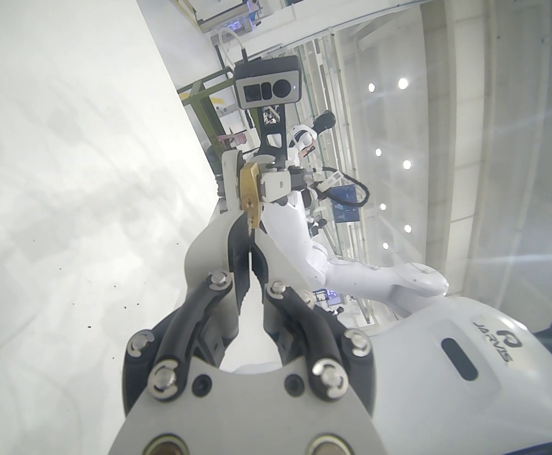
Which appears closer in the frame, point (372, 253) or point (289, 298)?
point (289, 298)

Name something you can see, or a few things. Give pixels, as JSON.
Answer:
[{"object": "small metal key", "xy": [250, 227]}]

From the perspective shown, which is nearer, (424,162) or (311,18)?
(311,18)

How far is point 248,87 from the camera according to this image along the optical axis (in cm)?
21.3

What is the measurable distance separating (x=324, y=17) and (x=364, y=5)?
64.9cm

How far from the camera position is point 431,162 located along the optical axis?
4340mm

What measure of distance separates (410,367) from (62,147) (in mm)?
576

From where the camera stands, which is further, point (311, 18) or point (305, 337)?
point (311, 18)

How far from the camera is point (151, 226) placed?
33.4 centimetres

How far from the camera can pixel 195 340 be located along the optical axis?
0.069 metres

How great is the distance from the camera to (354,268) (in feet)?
1.849

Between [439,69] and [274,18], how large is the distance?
2.918m

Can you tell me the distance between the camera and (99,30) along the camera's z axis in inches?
12.42

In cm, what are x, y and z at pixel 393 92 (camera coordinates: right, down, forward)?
(225.5, -259.6, 429.0)

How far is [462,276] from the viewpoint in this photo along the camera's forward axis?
4.891 meters

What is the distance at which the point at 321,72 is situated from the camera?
4.684 meters

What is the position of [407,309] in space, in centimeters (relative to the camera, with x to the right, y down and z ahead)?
(30.6, 19.1, 52.0)

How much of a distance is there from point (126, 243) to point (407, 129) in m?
5.291
